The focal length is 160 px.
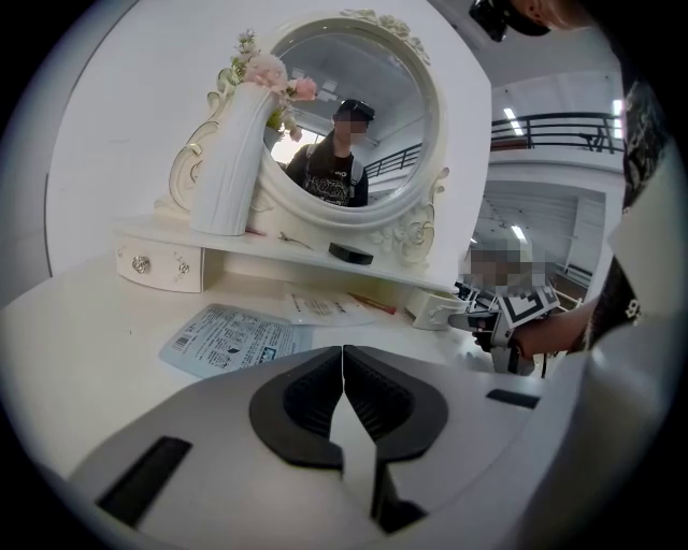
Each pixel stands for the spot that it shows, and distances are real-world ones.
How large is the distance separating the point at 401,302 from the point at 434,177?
35.0 cm

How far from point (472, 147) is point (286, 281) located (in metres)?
0.778

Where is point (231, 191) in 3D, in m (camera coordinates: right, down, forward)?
(-0.156, -0.114, 0.188)

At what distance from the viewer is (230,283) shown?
25.5 cm

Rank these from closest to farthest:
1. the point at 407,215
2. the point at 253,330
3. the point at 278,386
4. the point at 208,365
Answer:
the point at 278,386 < the point at 208,365 < the point at 253,330 < the point at 407,215

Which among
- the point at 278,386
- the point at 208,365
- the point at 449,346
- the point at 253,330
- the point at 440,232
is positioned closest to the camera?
the point at 278,386

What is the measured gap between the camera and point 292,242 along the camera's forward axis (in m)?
0.305

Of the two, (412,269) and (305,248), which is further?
(412,269)

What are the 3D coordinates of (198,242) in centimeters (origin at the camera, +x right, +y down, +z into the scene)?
(-18.3, -3.9, 16.5)

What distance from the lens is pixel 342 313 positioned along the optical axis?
11.15 inches

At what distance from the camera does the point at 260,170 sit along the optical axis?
0.801ft

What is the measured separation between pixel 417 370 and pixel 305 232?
0.309m

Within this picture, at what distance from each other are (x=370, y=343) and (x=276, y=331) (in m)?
0.133

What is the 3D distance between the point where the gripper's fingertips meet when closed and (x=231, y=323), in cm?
15.3

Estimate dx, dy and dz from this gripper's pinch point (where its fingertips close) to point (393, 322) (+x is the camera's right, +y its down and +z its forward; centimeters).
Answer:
(9.6, 4.7, 19.8)

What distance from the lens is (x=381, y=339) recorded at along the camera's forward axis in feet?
0.792

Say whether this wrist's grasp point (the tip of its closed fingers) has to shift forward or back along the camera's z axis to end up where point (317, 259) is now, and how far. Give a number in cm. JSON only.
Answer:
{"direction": "forward", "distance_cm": 13.1}

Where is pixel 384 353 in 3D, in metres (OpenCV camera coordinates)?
(0.026, 0.051, 0.093)

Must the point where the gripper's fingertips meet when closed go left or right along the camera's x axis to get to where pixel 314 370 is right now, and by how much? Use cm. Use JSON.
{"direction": "left", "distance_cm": 2.2}

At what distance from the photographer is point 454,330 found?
345mm

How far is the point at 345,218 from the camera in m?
0.332

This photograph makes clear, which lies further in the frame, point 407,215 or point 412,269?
point 412,269

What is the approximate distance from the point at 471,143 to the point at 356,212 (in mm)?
567

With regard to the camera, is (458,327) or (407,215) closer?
(458,327)

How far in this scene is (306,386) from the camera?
70mm

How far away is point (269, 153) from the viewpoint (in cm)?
24.0

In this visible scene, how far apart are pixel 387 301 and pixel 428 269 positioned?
22.0 cm
